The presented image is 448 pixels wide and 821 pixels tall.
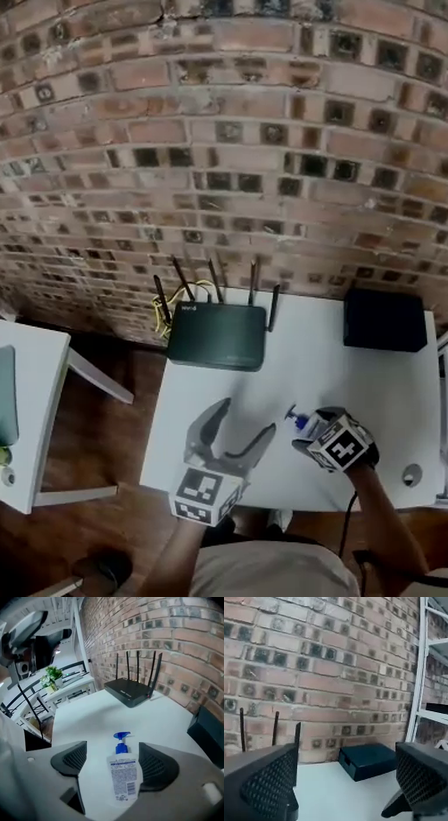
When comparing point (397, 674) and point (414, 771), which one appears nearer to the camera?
point (414, 771)

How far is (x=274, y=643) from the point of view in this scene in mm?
398

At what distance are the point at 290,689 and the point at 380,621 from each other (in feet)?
1.738

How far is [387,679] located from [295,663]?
17.62 inches

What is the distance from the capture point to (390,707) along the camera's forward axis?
2.240 ft

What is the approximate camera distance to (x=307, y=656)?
1.488 ft

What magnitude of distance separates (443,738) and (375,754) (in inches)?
40.58

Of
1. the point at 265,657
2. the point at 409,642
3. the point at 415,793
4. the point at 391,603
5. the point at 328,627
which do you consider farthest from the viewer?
the point at 409,642

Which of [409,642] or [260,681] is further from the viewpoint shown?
[409,642]

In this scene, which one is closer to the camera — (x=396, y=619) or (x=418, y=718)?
(x=396, y=619)

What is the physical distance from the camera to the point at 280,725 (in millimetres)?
473

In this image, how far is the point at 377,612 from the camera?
0.531 m

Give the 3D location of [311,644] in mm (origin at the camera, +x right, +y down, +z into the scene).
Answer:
(-91, -230, 449)

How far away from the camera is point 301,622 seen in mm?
413

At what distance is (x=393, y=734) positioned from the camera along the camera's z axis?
73.8cm

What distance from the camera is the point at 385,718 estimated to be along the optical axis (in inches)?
26.88

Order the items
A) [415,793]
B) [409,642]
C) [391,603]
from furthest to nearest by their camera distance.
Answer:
[409,642] → [391,603] → [415,793]

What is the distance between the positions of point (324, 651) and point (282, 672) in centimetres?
17.2

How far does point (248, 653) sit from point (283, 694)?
0.588 ft

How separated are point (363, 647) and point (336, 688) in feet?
0.735

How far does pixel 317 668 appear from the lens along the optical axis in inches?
18.87

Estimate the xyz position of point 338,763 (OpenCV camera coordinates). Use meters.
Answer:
(0.010, 0.239, 0.589)

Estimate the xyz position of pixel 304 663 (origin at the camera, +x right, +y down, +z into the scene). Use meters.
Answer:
(-0.114, -0.159, 0.457)
